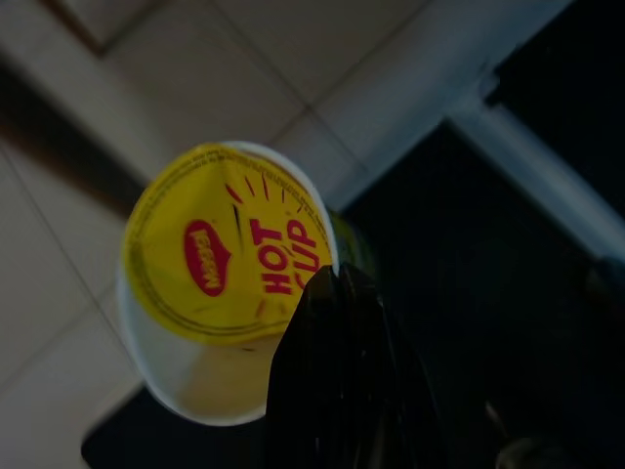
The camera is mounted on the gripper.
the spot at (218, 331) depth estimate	14.6 cm
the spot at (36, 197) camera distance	82.5 cm
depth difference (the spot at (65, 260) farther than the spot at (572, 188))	27.7 cm
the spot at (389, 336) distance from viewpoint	7.8 cm
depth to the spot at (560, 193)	50.9 cm
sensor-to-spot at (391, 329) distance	8.0 cm
